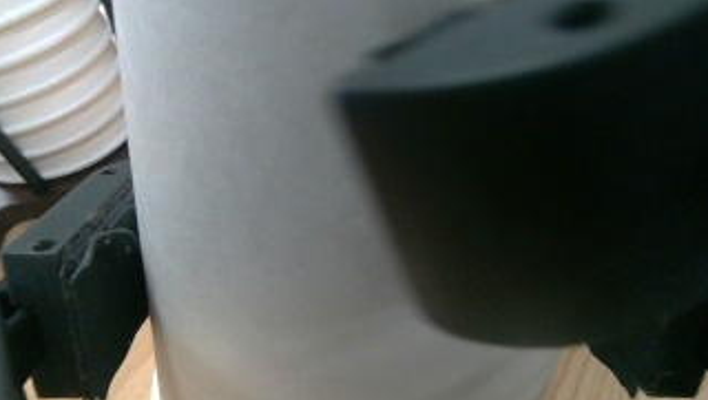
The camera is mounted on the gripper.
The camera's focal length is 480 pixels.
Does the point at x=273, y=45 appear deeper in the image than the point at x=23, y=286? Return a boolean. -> False
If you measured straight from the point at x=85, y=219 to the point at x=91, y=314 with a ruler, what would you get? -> Roughly 1.5 cm
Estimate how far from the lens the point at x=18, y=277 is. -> Roughly 6.4 cm
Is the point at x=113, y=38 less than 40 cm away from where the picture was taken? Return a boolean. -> True
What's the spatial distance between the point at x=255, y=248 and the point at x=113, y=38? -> Roughly 20.5 cm
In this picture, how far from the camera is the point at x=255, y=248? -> Roughly 5.7 cm
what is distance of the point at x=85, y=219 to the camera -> Roughly 7.2 cm
